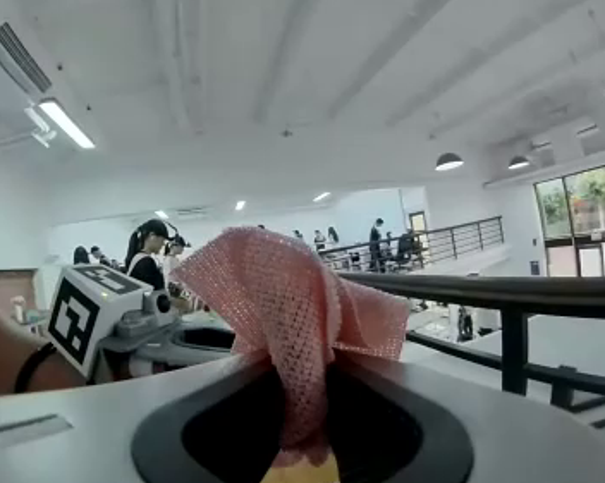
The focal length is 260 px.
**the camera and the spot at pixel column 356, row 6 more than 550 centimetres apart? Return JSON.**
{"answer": false}

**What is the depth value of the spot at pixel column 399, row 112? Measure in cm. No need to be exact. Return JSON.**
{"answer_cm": 463}

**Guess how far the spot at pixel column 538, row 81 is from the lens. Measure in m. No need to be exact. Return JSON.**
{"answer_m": 3.24}

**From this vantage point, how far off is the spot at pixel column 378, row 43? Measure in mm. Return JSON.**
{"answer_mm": 2967}

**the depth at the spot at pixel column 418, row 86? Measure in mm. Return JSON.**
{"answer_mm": 3928}

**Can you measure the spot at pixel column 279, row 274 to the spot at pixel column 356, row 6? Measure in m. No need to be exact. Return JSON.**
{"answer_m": 3.56}

